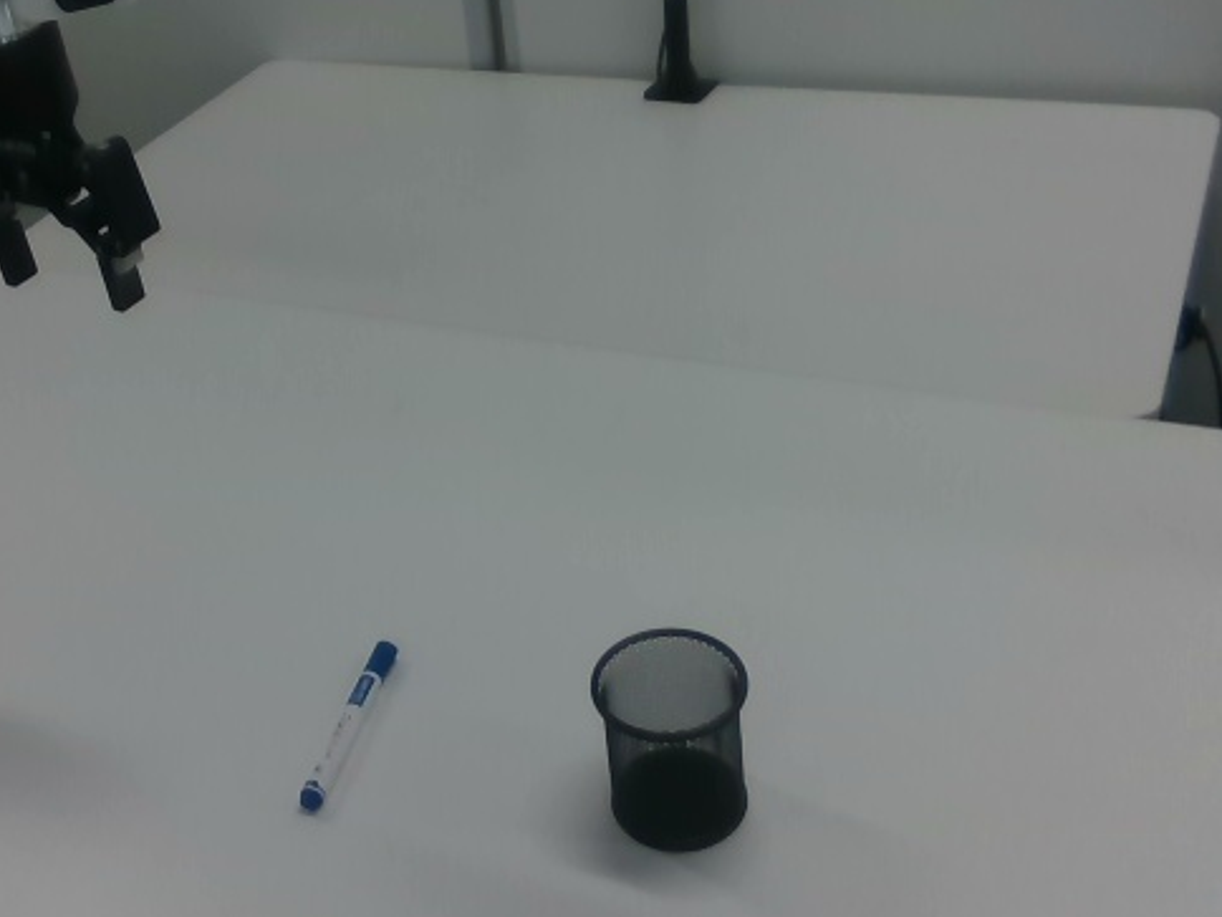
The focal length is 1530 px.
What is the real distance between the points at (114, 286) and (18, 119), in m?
0.110
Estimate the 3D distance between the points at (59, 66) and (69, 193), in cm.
7.2
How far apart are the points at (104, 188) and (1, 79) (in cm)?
7.7
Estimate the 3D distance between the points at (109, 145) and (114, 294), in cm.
9.2
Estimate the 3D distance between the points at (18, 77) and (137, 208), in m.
0.095
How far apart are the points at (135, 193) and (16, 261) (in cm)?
12.9
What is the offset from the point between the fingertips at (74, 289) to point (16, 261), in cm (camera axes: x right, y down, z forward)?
-3.9, -1.8, 1.4
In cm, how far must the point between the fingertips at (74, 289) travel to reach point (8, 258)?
4.7
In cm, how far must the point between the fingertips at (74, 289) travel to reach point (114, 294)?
5.1
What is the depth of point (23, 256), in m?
0.946
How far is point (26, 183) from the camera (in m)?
0.861
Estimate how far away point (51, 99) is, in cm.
83.7
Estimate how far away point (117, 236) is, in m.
0.855
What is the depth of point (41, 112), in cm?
83.4
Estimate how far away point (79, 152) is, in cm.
84.5
